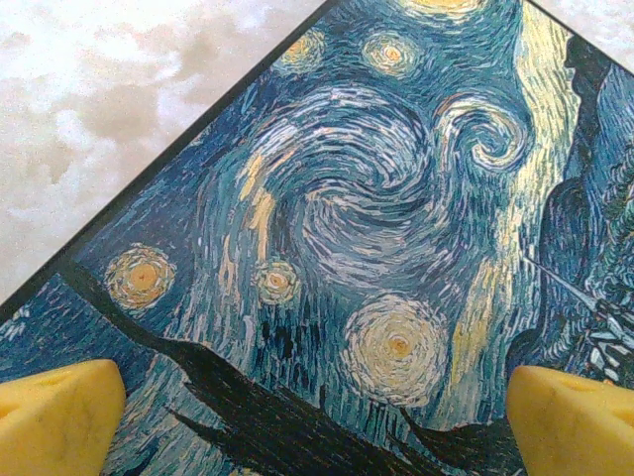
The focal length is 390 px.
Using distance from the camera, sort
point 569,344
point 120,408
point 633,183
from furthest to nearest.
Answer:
point 633,183 → point 569,344 → point 120,408

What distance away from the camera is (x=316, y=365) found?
0.105m

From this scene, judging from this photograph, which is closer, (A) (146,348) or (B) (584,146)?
(A) (146,348)

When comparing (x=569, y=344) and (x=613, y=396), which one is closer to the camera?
(x=613, y=396)

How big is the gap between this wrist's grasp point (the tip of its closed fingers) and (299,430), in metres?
0.016

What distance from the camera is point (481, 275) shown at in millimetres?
121

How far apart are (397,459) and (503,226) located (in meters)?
0.079

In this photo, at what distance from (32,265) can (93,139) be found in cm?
6.9

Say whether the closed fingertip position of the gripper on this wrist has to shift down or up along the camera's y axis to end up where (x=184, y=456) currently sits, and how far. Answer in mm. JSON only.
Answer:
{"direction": "down", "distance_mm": 18}

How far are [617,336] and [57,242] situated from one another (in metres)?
0.228

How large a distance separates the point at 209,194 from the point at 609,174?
0.471ft

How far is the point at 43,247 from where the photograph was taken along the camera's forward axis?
180mm

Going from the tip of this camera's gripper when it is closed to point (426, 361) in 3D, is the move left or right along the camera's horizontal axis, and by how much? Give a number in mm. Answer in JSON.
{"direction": "right", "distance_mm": 32}

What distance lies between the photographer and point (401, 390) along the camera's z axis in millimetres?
107

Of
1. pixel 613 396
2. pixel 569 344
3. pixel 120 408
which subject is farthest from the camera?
pixel 569 344

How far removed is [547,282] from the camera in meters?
0.125

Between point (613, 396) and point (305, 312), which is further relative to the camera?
point (305, 312)

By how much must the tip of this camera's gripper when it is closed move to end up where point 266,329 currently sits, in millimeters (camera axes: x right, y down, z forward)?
(-13, -10, 12)

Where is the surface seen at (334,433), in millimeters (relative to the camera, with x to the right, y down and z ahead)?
(6, 50, 101)

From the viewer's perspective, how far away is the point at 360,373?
107 millimetres

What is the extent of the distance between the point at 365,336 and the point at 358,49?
3.90 inches

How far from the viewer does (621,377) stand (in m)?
0.120

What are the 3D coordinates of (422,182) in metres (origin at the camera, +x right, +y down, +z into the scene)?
(0.037, -0.019, 0.127)

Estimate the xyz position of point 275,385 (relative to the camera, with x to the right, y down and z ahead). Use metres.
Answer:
(-0.009, 0.038, 0.102)

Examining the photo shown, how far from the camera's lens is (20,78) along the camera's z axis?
20.1 cm

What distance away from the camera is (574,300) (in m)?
0.125

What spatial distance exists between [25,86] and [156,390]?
0.191 m
